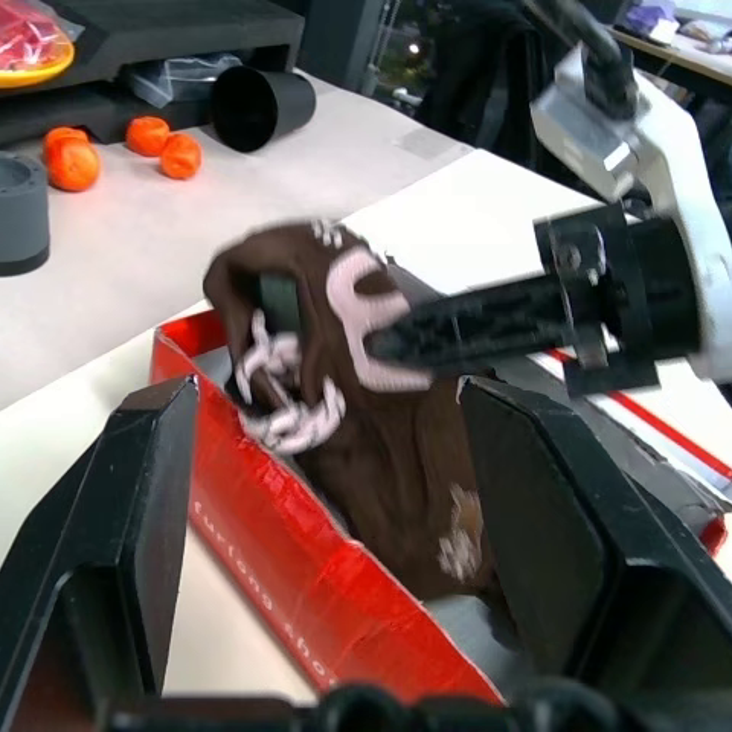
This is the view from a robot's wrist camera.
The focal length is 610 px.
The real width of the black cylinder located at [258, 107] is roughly 6.5 centimetres.
